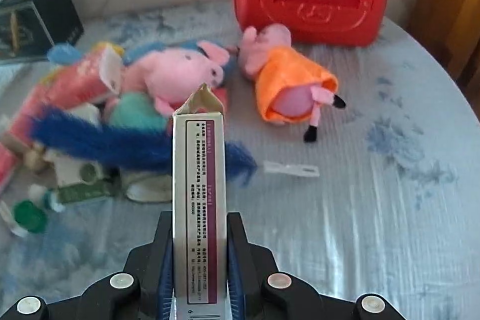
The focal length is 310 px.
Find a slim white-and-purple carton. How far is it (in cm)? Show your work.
Position in the image: (199, 190)
Endpoints: (172, 232), (226, 232)
Size in the image = 226 - 172 = 54 px
Real size ≈ 1.9 cm
Depth = focal length × real size / size in the image = 310 × 1.9 / 54 = 10.9 cm
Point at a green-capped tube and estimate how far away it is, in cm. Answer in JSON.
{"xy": [32, 215], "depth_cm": 40.6}
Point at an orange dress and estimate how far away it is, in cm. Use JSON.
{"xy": [287, 80], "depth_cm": 42.8}
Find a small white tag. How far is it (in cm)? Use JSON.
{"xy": [292, 170], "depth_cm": 42.2}
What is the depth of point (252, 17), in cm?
54.5
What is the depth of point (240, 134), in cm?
48.4
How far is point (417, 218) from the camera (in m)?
0.366
